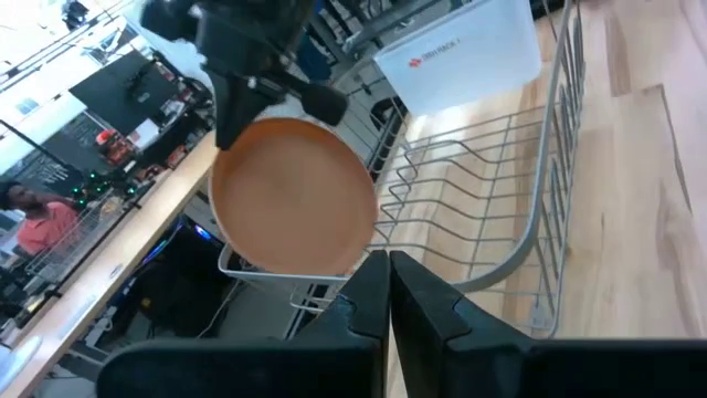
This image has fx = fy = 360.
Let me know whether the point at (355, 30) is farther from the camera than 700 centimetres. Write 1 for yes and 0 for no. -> 0
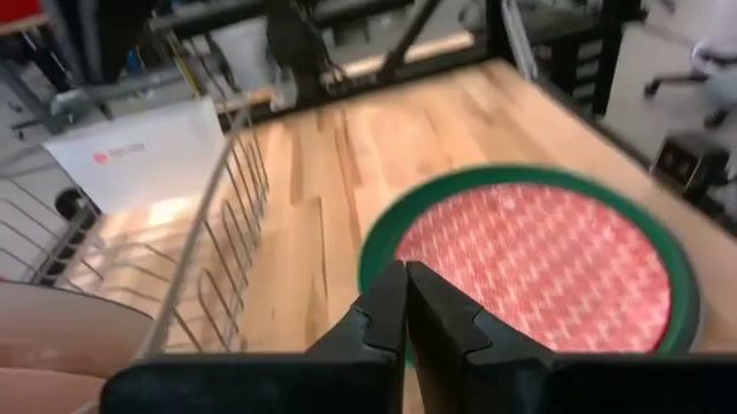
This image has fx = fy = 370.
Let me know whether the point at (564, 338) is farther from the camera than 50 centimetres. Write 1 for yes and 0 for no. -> 0
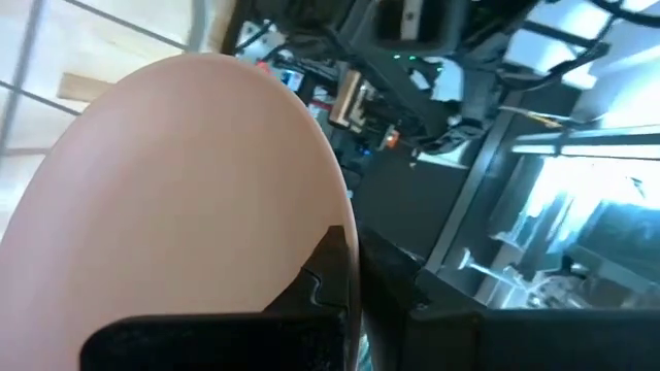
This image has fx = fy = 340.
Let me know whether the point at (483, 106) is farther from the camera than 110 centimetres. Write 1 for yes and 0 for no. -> 0
